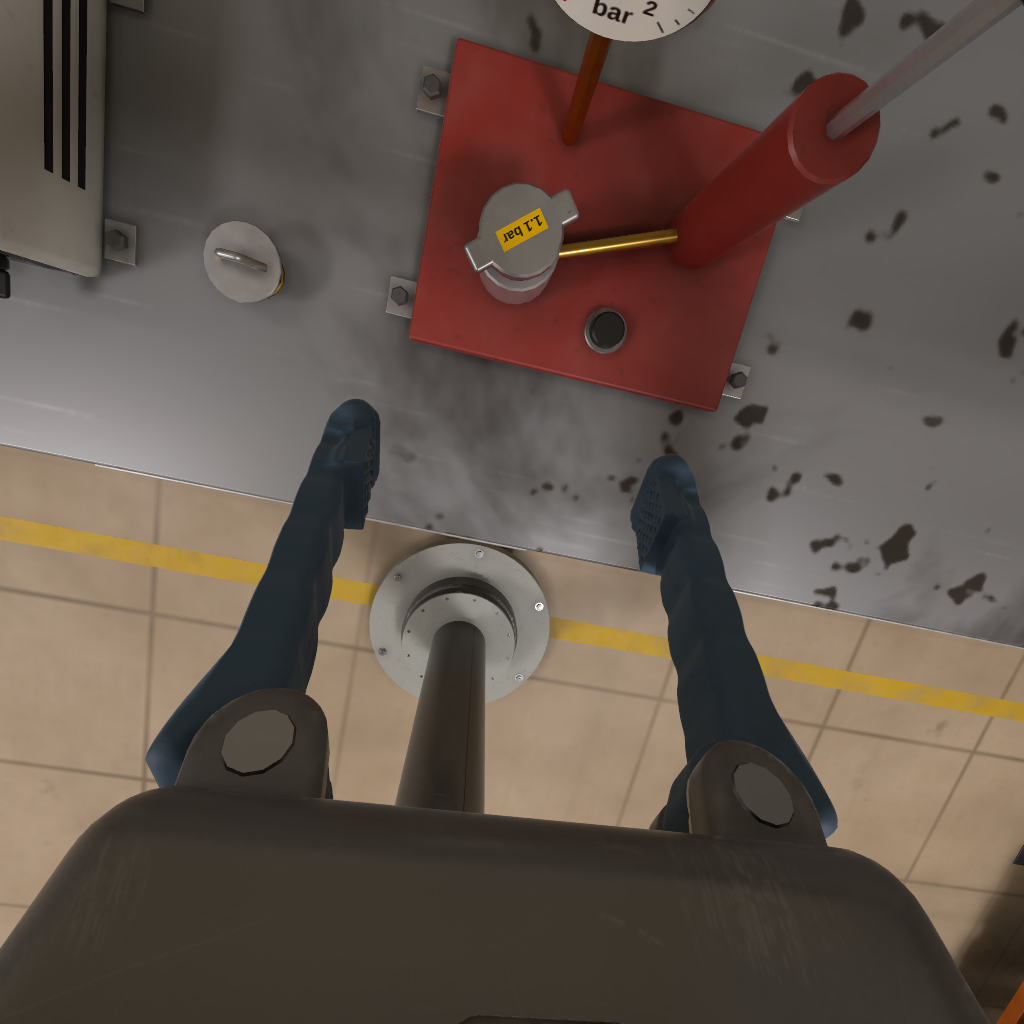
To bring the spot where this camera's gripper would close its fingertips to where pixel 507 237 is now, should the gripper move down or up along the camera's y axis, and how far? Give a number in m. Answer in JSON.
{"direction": "up", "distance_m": 0.148}

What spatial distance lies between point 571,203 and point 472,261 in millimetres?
68

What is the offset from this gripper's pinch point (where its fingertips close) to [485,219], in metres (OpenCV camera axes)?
(-0.016, -0.158, 0.096)

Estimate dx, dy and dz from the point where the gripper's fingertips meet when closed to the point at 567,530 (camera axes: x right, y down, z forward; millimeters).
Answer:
(50, 34, 237)

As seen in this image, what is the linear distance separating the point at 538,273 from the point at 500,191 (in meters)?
0.050

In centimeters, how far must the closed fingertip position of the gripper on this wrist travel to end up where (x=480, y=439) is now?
22.0

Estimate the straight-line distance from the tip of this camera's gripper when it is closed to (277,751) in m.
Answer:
0.128

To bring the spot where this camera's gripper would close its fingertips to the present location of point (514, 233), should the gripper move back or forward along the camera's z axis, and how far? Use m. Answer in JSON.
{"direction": "forward", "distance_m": 0.099}

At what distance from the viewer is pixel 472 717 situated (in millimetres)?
901

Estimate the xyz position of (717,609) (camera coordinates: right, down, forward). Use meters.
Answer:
(0.050, 0.024, 0.111)

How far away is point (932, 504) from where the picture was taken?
426 mm

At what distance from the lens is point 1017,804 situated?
170.5 centimetres

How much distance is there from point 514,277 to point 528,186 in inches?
1.95

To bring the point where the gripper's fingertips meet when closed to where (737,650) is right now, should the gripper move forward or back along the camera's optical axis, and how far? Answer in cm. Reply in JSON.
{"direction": "back", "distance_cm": 7.6}

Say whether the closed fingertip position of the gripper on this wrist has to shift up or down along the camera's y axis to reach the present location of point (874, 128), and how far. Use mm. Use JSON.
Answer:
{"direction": "up", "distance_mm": 157}

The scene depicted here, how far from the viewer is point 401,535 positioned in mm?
1333

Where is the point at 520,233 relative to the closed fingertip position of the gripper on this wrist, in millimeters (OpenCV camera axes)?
(5, -151, 99)

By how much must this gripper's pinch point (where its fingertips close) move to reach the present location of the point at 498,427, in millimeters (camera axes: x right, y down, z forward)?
(-12, -54, 212)

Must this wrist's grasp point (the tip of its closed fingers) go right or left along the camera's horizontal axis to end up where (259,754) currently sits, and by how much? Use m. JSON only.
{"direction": "left", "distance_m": 0.035}

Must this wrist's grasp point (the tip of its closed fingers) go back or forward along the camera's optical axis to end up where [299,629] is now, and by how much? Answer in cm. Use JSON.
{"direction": "back", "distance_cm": 8.9}
